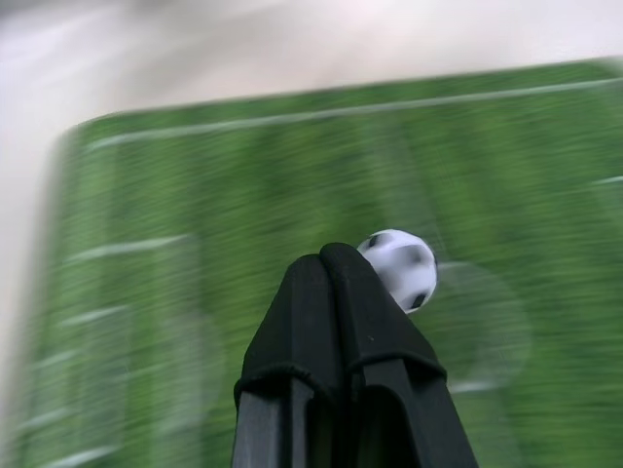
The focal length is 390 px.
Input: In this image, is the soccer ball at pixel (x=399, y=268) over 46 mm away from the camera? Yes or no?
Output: Yes
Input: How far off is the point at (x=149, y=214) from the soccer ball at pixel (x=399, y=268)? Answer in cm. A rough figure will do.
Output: Around 9 cm
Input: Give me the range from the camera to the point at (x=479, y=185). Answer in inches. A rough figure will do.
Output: Around 6 in
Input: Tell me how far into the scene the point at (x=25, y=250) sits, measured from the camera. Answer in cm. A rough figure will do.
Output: Around 13 cm
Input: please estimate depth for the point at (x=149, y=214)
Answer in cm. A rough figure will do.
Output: Around 14 cm
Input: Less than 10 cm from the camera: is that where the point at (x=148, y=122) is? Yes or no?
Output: No
